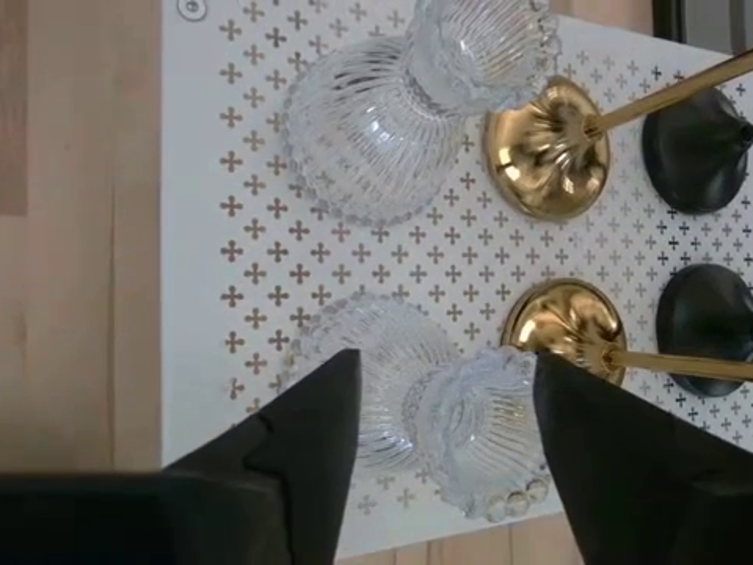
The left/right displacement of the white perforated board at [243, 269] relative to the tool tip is 2.6 inches left.
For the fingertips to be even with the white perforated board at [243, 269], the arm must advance 2.8 inches.
